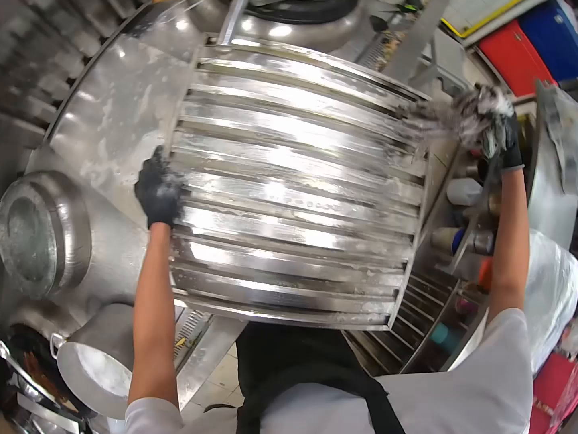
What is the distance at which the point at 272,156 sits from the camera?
513 millimetres

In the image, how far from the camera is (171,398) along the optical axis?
0.772 feet

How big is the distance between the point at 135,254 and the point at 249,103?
489 mm

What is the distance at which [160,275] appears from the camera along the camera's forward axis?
1.222 ft

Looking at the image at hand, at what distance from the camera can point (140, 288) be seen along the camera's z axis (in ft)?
1.15

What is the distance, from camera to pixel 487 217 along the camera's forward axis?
3.038 feet

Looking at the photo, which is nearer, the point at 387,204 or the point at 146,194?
the point at 146,194

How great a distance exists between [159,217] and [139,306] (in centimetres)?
17.3

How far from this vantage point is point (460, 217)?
48.15 inches

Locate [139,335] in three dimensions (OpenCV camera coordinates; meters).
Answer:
(-0.226, 0.183, 0.295)

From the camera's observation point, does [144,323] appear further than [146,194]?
No

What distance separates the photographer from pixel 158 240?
0.40 m

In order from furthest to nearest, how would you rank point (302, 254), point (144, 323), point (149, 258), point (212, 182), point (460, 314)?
point (460, 314) → point (302, 254) → point (212, 182) → point (149, 258) → point (144, 323)

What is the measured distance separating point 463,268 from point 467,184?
48.8cm

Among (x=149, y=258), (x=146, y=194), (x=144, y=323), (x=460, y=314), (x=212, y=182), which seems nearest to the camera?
(x=144, y=323)

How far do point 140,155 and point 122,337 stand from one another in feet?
1.39

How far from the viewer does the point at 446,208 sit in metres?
1.28

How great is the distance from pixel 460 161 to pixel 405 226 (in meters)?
1.23

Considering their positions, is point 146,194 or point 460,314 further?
point 460,314

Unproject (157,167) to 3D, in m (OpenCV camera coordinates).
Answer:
(-0.268, -0.101, 0.445)

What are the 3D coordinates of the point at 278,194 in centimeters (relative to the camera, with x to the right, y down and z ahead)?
(-2.2, -4.8, 51.9)

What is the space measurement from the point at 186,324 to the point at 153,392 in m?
0.40

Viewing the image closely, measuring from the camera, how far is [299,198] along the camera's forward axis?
521 mm
